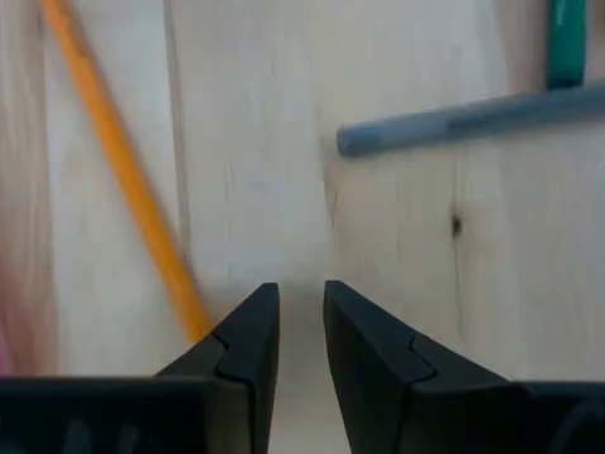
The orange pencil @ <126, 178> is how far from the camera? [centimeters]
11.9 centimeters.
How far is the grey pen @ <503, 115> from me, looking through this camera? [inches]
4.4 inches.
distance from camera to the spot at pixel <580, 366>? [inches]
4.2 inches.
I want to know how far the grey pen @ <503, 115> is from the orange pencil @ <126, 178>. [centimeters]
10.7 centimeters.
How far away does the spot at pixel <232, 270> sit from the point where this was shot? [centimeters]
11.6 centimeters.
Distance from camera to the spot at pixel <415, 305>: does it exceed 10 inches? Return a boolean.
False
